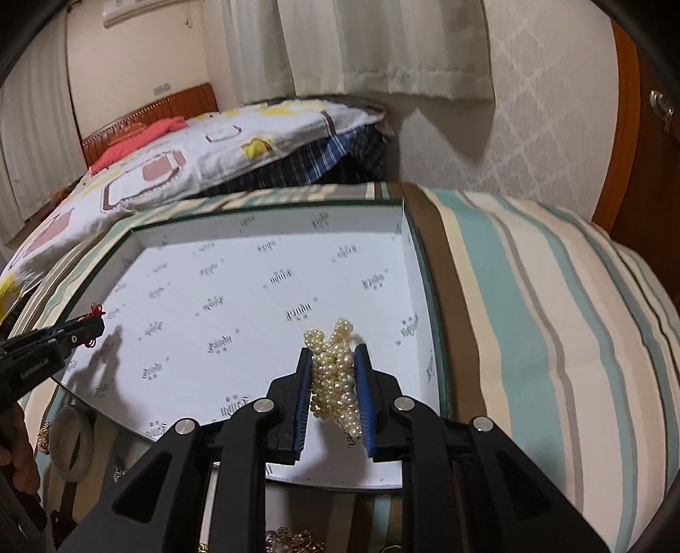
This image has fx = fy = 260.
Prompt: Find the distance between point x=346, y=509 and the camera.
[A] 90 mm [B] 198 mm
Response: [A] 90 mm

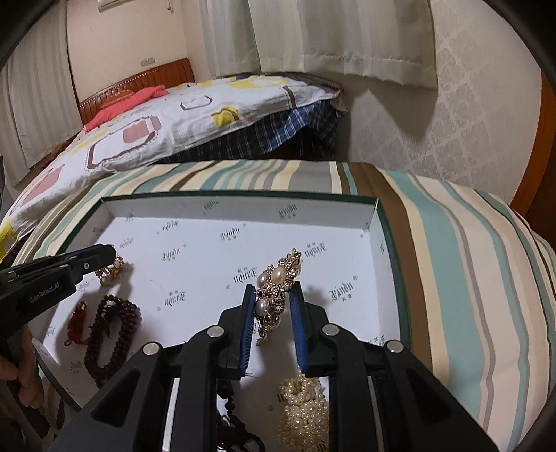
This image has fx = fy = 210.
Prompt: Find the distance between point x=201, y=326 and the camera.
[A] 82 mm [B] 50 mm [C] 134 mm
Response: [C] 134 mm

